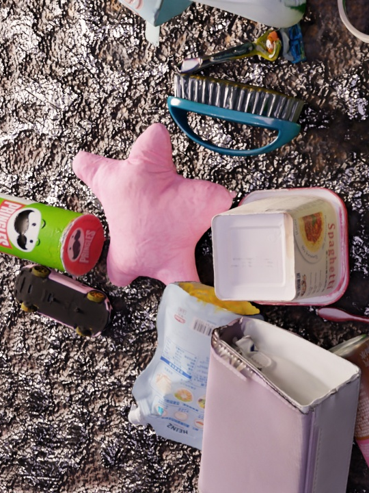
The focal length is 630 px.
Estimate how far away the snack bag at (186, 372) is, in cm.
66.2
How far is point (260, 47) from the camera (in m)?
0.627
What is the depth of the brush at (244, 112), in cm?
62.7
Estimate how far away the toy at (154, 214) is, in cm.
65.2
